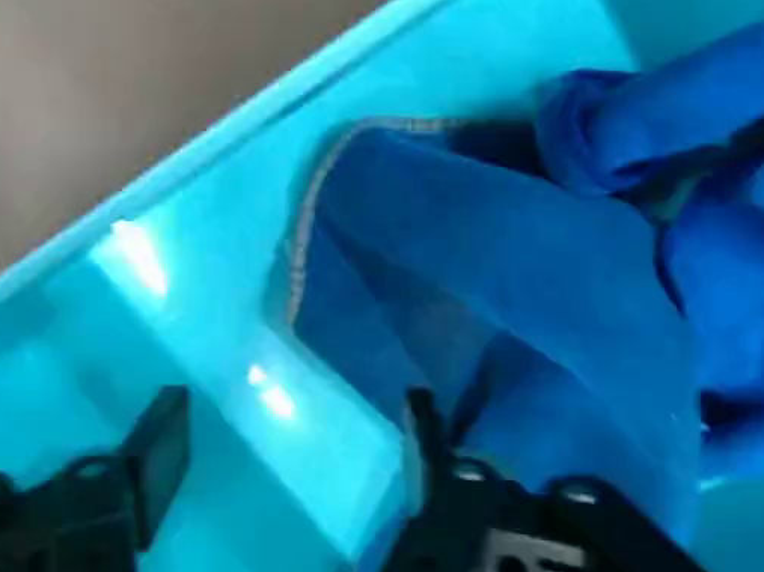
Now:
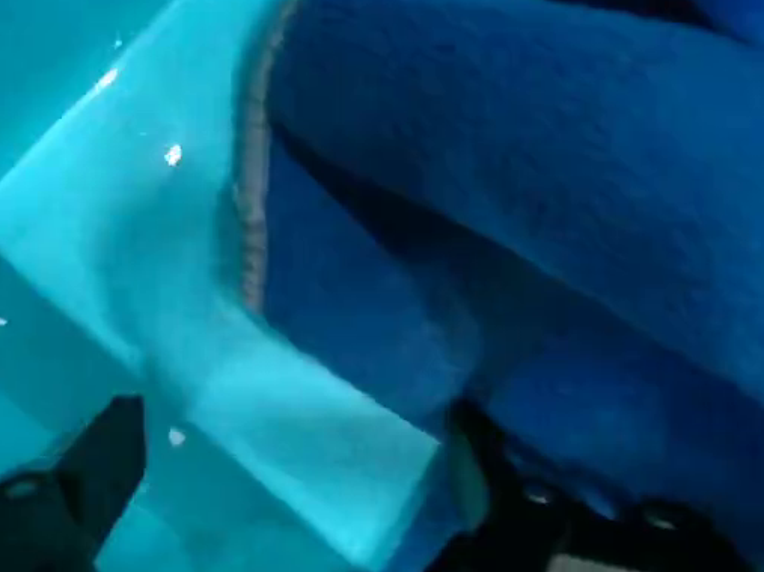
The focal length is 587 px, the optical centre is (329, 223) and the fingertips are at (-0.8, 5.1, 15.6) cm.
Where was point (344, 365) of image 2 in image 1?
[343, 364]
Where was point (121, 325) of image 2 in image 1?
[184, 334]
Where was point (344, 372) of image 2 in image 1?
[342, 369]
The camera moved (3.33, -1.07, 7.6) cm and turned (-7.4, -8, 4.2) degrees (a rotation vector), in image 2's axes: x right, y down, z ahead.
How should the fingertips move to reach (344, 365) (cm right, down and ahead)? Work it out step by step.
In image 1: (343, 364)
Lens distortion: small
Corrected for the turn = (343, 364) rotated by (7.4, 8, -4.2) degrees = (432, 283)
Shift in x = 432 - 344 = 88 px
Pixels from centre = 432 - 329 = 103 px
Depth = (focal length × move right - pixels from centre × move ahead) / shift = (587 × 3.33 - 103 × 7.6) / 88 = (1954.71 - 782.8) / 88 = 1171.91 / 88 = 13.3 cm
Right of the camera = (x - centre x) × depth / focal length = (344 - 329) × 13.3 / 587 = 0.3 cm
Down from the camera = (y - centre y) × depth / focal length = (365 - 223) × 13.3 / 587 = 3.2 cm
Offset = (right, down, depth) - fingertips = (0.3, 3.2, 13.3) - (-0.8, 5.1, 15.6) = (1.1, -1.9, -2.3) cm
Between the fingers? no
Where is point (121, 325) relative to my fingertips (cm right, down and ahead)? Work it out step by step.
In image 1: (184, 334)
Lens distortion: small
Corrected for the turn = (184, 334) rotated by (7.4, 8, -4.2) degrees = (276, 262)
Shift in x = 276 - 121 = 155 px
Pixels from centre = 276 - 329 = -53 px
Depth = (focal length × move right - pixels from centre × move ahead) / shift = (587 × 3.33 - (-53) × 7.6) / 155 = (1954.71 - (-402.8)) / 155 = 2357.51 / 155 = 15.2 cm
Right of the camera = (x - centre x) × depth / focal length = (121 - 329) × 15.2 / 587 = -5.4 cm
Down from the camera = (y - centre y) × depth / focal length = (325 - 223) × 15.2 / 587 = 2.6 cm
Offset = (right, down, depth) - fingertips = (-5.4, 2.6, 15.2) - (-0.8, 5.1, 15.6) = (-4.6, -2.5, -0.4) cm
Between the fingers? no
